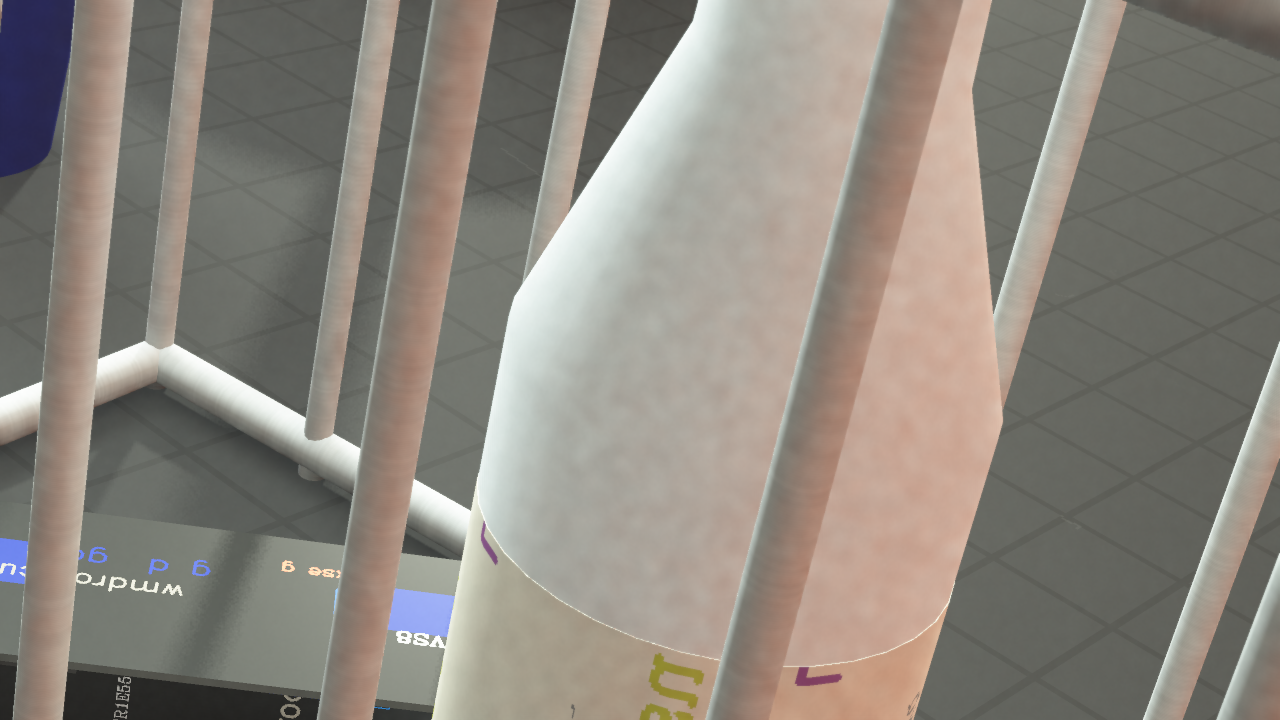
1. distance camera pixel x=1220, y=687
50.0 cm
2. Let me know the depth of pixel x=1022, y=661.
49.5 cm
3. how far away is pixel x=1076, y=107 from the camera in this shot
37.8 cm
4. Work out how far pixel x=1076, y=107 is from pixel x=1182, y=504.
21.2 cm
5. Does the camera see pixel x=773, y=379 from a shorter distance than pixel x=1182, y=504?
yes
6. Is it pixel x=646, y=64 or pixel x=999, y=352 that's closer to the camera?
pixel x=999, y=352
